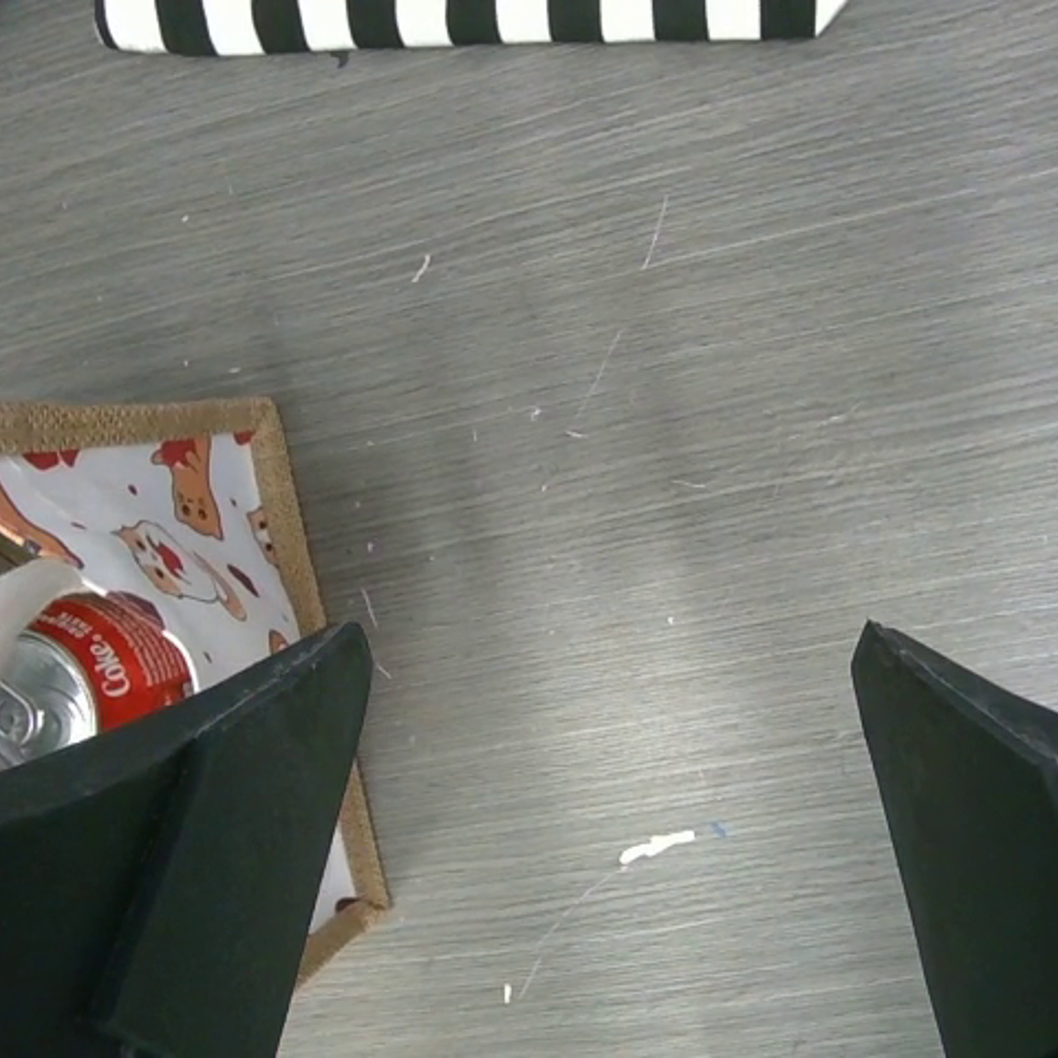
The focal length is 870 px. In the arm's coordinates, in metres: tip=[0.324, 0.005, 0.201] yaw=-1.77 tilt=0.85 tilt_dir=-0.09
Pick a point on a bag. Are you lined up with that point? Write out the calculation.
Bag: pixel (159, 508)
Spot straight below the gripper: (672, 569)
Offset right in the picture ≈ -0.151 m
Offset up in the picture ≈ 0.024 m
Picture right, in the arm's axes = (cos(yaw), sin(yaw)) = (cos(-1.77), sin(-1.77)) = (-0.198, -0.980)
Picture up, in the arm's axes = (-sin(yaw), cos(yaw)) = (0.980, -0.198)
Move = offset right × picture right + offset up × picture up = -0.151 × (-0.198, -0.980) + 0.024 × (0.980, -0.198) = (0.053, 0.143) m
Goal = tip + move = (0.324, 0.005) + (0.053, 0.143) = (0.377, 0.148) m
Distance to move = √(0.053² + 0.143²) = 0.153 m
Lined up (within 0.02 m)? 0.153 ≥ 0.02, so no
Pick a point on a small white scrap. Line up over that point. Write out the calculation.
Small white scrap: pixel (660, 843)
Spot straight below the gripper: (672, 569)
Offset right in the picture ≈ -0.004 m
Offset up in the picture ≈ -0.110 m
Picture right, in the arm's axes = (cos(yaw), sin(yaw)) = (cos(-1.77), sin(-1.77)) = (-0.198, -0.980)
Picture up, in the arm's axes = (-sin(yaw), cos(yaw)) = (0.980, -0.198)
Move = offset right × picture right + offset up × picture up = -0.004 × (-0.198, -0.980) + (-0.110) × (0.980, -0.198) = (-0.107, 0.026) m
Goal = tip + move = (0.324, 0.005) + (-0.107, 0.026) = (0.217, 0.031) m
Distance to move = √((-0.107)² + 0.026²) = 0.110 m
Already lined up (within 0.02 m)? 0.110 ≥ 0.02, so no
